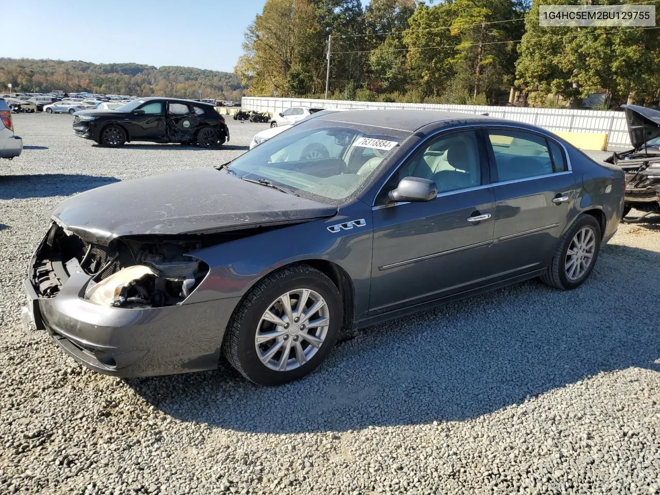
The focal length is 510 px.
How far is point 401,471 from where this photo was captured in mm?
2502

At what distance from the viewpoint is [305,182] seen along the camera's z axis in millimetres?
3689

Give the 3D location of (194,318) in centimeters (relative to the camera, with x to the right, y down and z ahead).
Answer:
(-72, 38, 272)

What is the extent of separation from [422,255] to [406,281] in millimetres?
219

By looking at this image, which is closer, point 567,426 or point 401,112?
point 567,426

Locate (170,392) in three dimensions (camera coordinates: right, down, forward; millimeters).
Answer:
(-948, 859, 3027)

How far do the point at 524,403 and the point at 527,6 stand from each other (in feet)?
220

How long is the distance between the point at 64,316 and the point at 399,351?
7.08 ft

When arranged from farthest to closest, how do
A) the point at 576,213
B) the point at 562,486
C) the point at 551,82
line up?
the point at 551,82 → the point at 576,213 → the point at 562,486

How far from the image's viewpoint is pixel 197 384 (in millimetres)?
3123

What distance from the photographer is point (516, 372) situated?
3.44m

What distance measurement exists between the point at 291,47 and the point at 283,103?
68.0 feet

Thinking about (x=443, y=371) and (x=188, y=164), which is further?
(x=188, y=164)

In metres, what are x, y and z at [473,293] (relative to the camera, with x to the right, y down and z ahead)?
(1.15, 0.37, 4.10)

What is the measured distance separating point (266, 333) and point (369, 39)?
72.5 m

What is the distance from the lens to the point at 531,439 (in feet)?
9.11

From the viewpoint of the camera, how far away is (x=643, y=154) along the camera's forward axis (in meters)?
8.04

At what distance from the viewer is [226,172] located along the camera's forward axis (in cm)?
414

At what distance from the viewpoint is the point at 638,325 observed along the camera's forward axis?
4238 mm

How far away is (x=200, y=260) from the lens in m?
2.73

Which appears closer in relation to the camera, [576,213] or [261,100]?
[576,213]

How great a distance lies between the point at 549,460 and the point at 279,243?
72.3 inches

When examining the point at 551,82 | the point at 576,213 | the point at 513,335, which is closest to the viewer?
the point at 513,335
